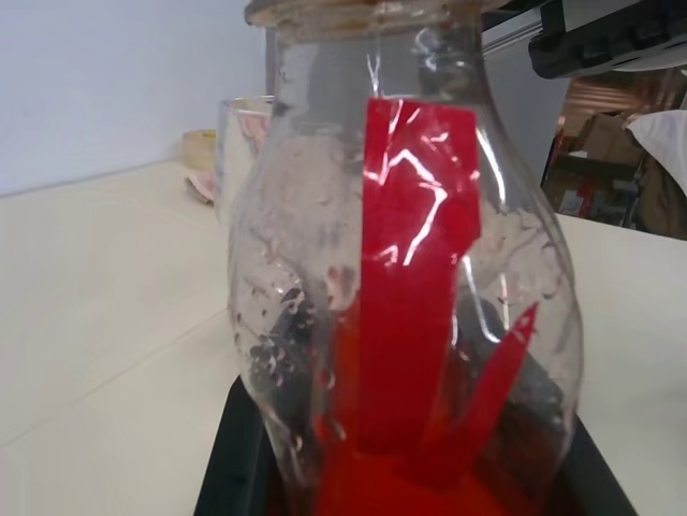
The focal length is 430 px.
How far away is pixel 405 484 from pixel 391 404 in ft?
0.041

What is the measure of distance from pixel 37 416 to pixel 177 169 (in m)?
0.479

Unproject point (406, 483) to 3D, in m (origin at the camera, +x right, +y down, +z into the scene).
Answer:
(0.010, 0.036, 0.068)

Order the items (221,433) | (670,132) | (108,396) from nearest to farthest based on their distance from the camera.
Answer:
(221,433) → (108,396) → (670,132)

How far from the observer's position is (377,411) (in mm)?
70

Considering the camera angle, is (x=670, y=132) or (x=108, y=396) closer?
(x=108, y=396)

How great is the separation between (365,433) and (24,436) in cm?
24.7

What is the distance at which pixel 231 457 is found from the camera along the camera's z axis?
0.063m

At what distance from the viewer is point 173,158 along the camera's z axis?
70.8cm

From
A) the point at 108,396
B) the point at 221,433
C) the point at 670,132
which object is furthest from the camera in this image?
the point at 670,132

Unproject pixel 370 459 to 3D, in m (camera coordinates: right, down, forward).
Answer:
(0.005, 0.032, 0.068)

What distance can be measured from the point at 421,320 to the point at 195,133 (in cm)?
68.5

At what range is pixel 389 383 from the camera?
7.2 centimetres

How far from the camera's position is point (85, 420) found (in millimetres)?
241

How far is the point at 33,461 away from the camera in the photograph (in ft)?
0.710

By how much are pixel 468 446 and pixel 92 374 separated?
0.275 meters

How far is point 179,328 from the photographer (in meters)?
0.320

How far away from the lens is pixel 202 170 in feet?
2.143

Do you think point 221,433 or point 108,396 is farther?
point 108,396

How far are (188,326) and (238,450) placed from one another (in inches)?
10.98

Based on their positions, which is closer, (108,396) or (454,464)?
(454,464)

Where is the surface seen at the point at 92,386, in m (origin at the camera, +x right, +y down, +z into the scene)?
(-0.156, 0.079, 0.264)

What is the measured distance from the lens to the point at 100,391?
261 millimetres
